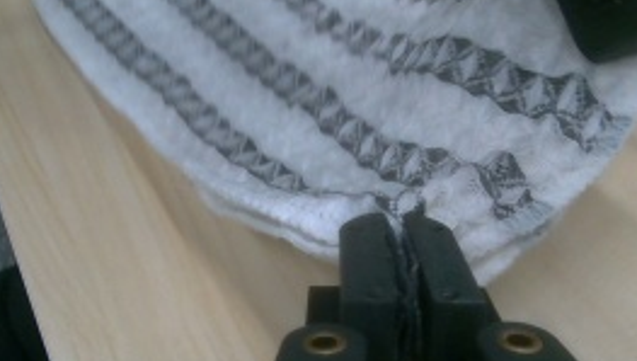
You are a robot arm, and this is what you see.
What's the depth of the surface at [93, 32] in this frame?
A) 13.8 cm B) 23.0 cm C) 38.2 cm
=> B
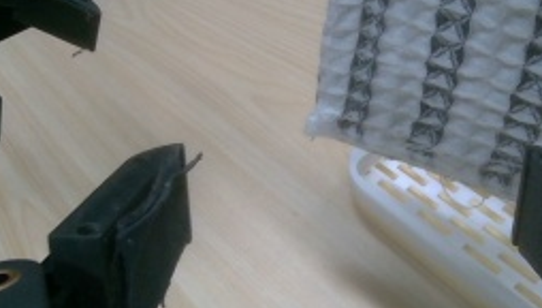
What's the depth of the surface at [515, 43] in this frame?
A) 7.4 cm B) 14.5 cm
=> B
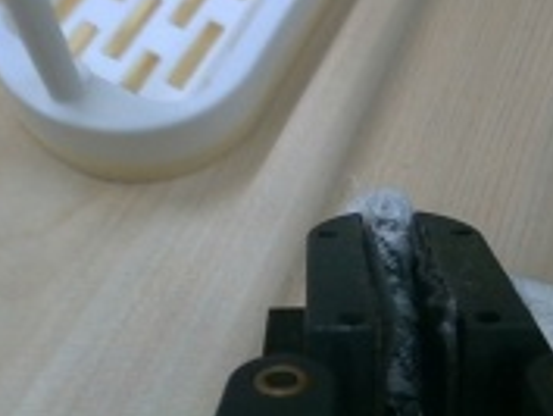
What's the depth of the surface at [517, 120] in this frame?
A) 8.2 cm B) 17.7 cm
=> B
